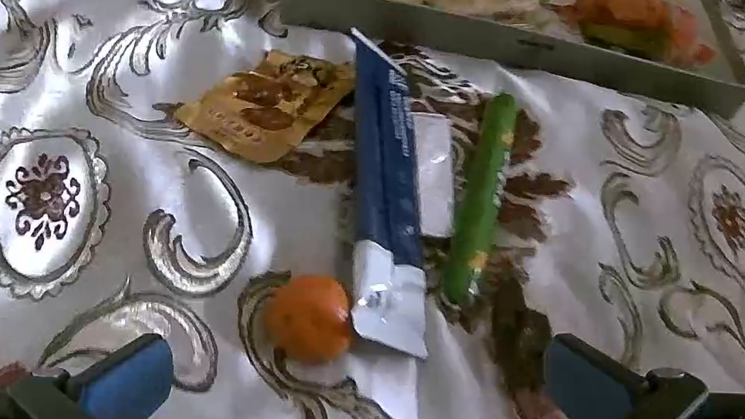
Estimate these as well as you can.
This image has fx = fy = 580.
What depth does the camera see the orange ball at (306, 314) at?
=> 21.3 cm
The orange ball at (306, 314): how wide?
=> 3.3 cm
